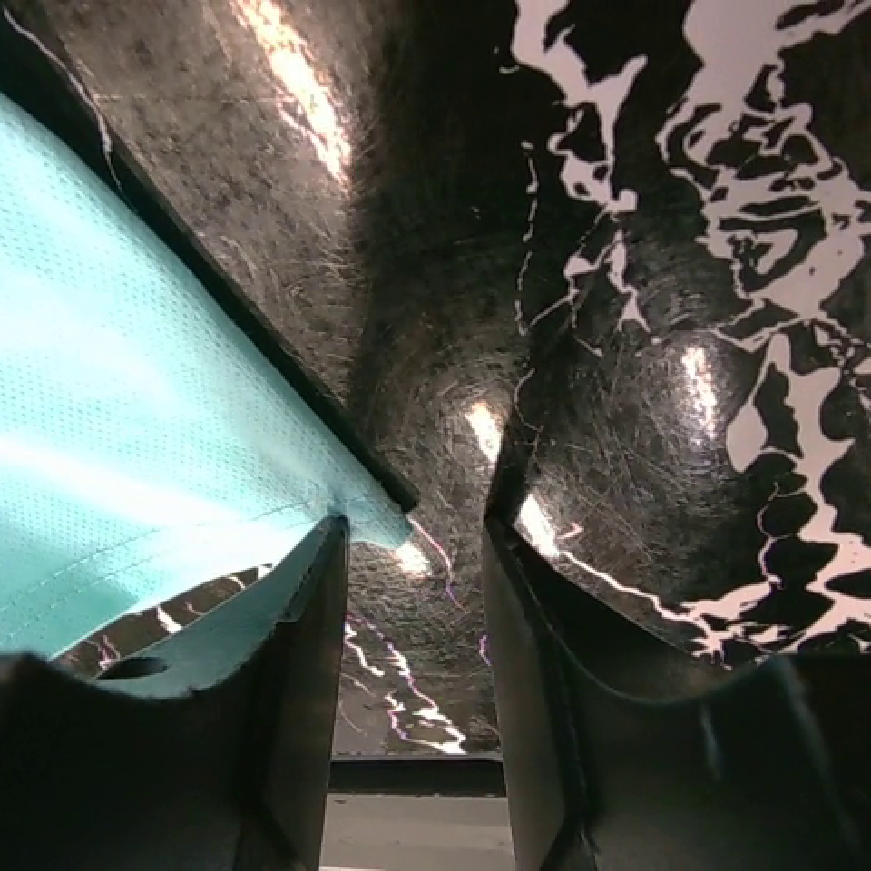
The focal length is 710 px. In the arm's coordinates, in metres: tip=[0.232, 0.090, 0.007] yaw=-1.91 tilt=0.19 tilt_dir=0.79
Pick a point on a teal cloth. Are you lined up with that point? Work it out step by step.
Teal cloth: at (69, 445)
Where the gripper would land: (414, 525)
Offset right in the image ≈ -0.066 m
Offset up in the image ≈ 0.024 m
Image right, in the arm's axes = (cos(yaw), sin(yaw)) = (cos(-1.91), sin(-1.91)) = (-0.333, -0.943)
Image up, in the arm's axes = (-sin(yaw), cos(yaw)) = (0.943, -0.333)
Move = offset right × image right + offset up × image up = -0.066 × (-0.333, -0.943) + 0.024 × (0.943, -0.333) = (0.045, 0.054) m
New position = tip + move = (0.232, 0.090) + (0.045, 0.054) = (0.277, 0.144) m
Distance to move = √(0.045² + 0.054²) = 0.070 m
Lined up (within 0.02 m)? 0.070 ≥ 0.02, so no
